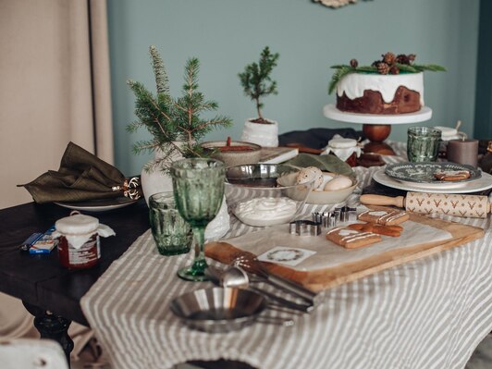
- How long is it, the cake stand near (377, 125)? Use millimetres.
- Somewhere around 271 mm.
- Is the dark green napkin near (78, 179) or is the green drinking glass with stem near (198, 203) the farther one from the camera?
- It would be the dark green napkin.
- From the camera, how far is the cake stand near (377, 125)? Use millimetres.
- The depth is 2705 mm.
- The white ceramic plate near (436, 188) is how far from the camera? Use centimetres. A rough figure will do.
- Looks like 217 cm.
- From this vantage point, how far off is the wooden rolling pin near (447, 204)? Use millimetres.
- It's about 2072 mm away.
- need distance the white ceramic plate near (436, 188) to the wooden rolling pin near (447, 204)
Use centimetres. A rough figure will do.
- I'd say 10 cm.
